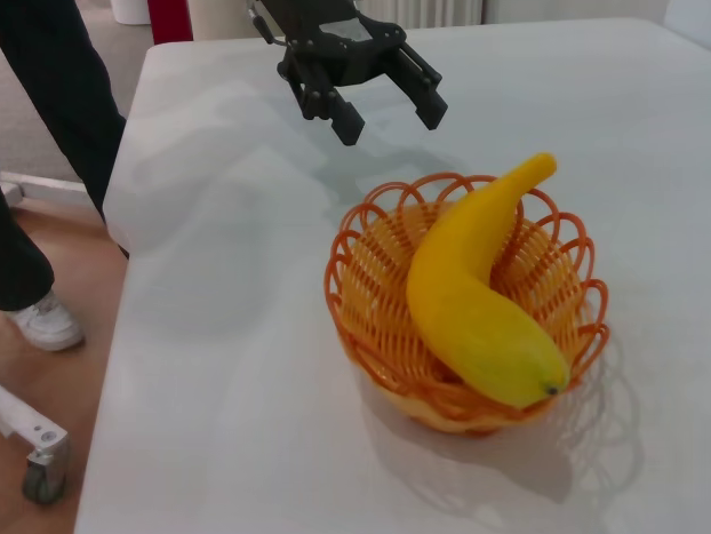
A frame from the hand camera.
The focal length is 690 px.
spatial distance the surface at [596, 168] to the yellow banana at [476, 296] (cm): 28.0
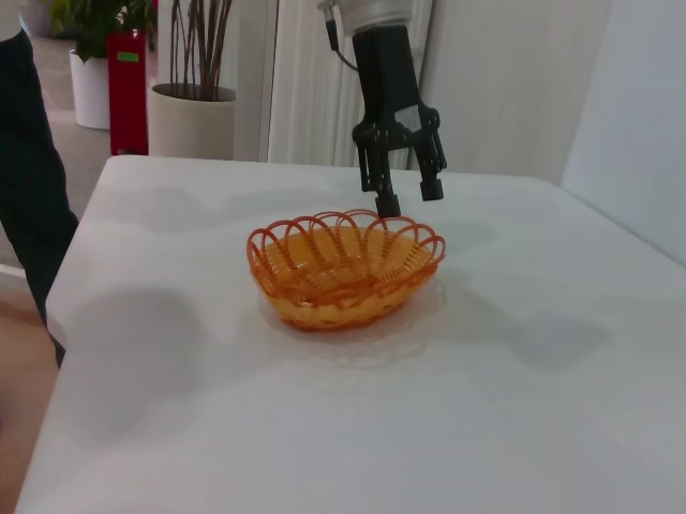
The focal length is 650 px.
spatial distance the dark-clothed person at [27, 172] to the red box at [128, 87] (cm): 200.0
